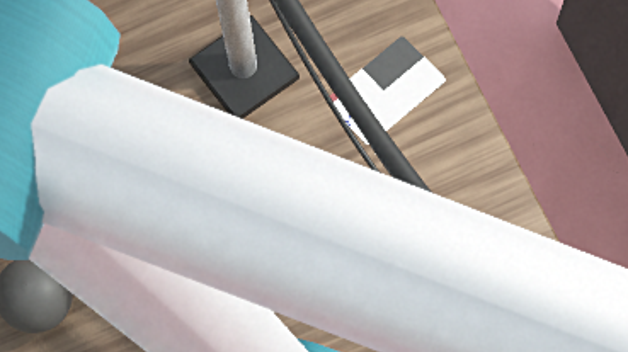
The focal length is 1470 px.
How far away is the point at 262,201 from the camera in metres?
0.504

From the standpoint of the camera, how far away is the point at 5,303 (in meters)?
1.121

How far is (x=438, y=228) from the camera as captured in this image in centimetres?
51.6

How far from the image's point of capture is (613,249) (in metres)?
1.916

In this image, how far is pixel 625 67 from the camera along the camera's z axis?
1826 mm

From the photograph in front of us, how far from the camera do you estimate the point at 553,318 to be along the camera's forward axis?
0.514m
